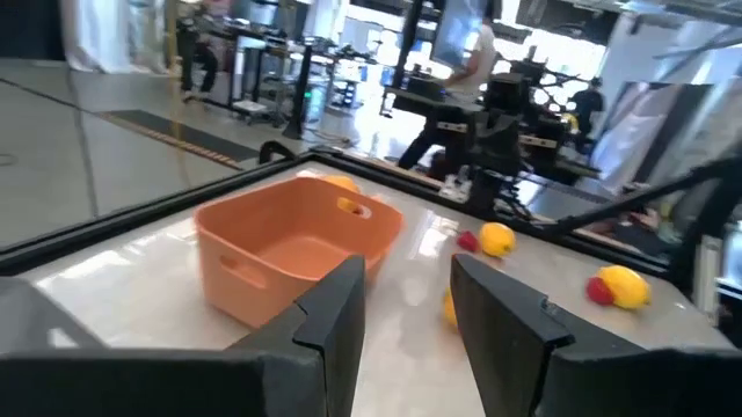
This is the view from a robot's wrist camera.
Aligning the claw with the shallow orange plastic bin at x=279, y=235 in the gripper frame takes 124 millimetres to the left and 125 millimetres down.
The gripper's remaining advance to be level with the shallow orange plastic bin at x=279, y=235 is 317 millimetres.
